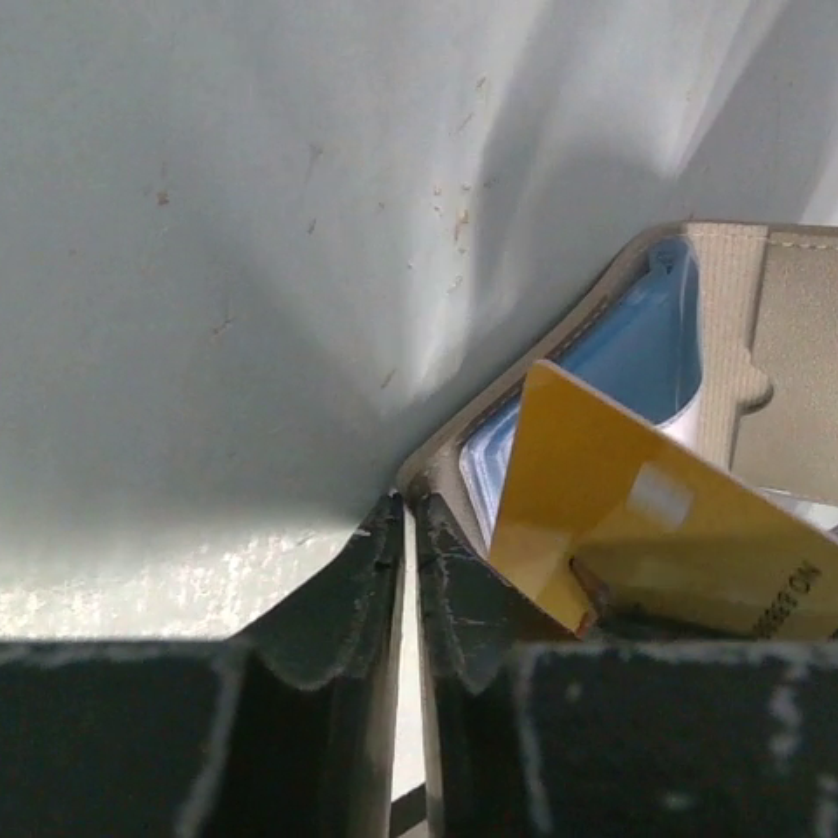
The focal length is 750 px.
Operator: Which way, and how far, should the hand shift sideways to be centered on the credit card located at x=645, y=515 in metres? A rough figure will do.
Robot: 0.04 m right
